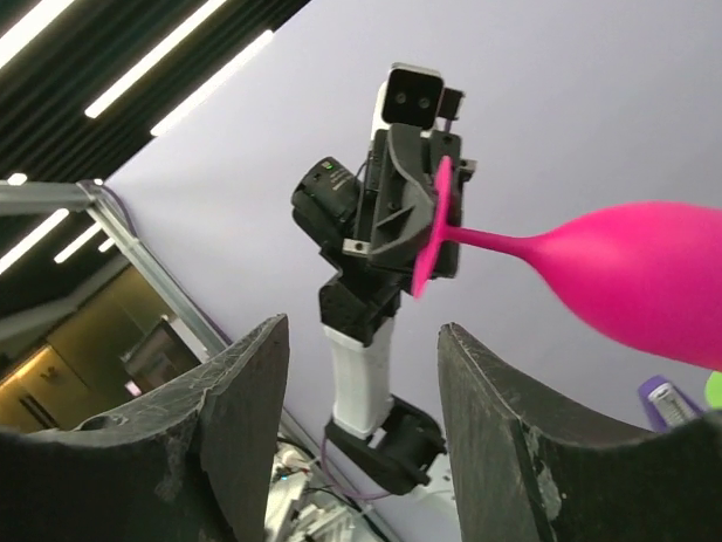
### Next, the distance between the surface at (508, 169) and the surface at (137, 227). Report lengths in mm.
624 mm

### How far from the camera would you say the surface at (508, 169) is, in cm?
82.5 cm

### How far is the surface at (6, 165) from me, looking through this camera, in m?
2.686 m

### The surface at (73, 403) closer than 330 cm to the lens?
No

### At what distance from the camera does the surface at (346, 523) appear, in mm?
1317 mm

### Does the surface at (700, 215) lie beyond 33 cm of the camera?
No

